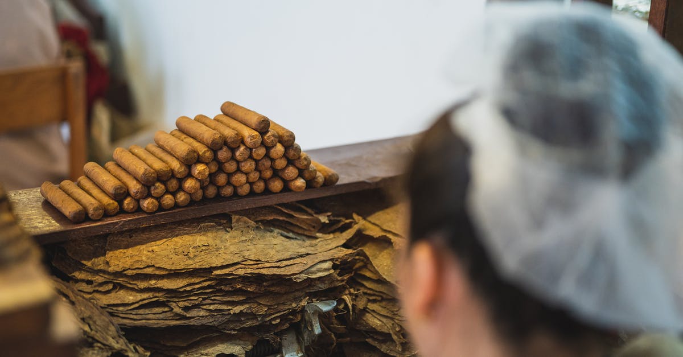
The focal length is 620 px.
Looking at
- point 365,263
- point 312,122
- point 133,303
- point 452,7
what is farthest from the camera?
point 312,122

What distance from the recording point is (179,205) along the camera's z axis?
2068 millimetres

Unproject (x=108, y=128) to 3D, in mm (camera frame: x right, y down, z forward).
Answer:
(-2006, -426, 5320)

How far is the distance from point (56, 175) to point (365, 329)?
2.34 m

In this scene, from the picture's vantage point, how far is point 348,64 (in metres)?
3.81

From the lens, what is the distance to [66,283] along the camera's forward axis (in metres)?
1.89

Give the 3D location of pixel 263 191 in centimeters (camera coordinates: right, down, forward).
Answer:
(-28, 4, 221)

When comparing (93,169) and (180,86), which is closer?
(93,169)

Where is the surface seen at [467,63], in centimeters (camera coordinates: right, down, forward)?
(19, -18, 94)

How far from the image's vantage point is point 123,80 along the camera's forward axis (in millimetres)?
6484

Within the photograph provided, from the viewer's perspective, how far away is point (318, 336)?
2.08 metres

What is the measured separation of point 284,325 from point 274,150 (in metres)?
0.61

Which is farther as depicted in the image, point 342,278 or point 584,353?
point 342,278

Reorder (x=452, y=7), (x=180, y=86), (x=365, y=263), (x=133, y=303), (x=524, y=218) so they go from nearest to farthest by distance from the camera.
(x=524, y=218) < (x=133, y=303) < (x=365, y=263) < (x=452, y=7) < (x=180, y=86)

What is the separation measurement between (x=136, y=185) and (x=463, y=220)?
1390mm

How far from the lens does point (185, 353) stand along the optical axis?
2020 mm

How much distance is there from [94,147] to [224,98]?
51.4 inches

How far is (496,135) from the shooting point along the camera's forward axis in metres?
0.85

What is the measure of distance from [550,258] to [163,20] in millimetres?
5219

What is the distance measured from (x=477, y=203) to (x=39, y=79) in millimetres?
2335

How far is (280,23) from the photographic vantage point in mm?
4066

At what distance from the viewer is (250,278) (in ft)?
6.87

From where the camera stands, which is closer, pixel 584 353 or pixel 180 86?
pixel 584 353
